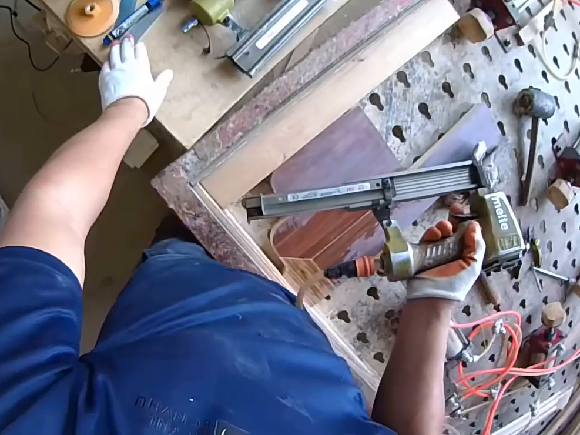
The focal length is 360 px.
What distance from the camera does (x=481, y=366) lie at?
96.5 cm

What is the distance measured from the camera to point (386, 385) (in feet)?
1.41

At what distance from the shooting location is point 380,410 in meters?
0.42

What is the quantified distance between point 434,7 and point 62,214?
79.3 centimetres

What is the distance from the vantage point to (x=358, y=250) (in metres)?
0.76

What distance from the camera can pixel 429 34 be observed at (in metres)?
0.66

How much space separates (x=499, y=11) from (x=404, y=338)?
77.6 cm

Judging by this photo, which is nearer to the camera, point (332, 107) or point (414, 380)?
point (414, 380)

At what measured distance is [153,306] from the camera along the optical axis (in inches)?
13.98

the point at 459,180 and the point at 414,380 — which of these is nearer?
the point at 414,380

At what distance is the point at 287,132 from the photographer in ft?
2.13

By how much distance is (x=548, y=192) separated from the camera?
0.85 meters

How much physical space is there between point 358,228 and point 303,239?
0.12 m

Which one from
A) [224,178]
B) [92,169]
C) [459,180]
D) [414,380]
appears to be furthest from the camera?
[224,178]

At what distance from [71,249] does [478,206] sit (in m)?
0.48

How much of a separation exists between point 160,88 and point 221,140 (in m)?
0.14

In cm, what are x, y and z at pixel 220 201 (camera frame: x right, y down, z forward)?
(-12.8, -2.9, 66.0)

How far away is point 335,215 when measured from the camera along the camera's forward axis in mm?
742

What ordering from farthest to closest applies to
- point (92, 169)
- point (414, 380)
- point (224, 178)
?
point (224, 178) > point (414, 380) > point (92, 169)

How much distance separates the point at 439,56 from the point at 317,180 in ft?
1.42

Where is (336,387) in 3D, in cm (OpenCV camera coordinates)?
(4.9, 16.8, 33.0)

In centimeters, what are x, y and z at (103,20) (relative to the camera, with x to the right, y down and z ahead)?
(-32.0, -33.8, 50.0)

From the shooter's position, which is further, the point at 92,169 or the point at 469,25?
the point at 469,25
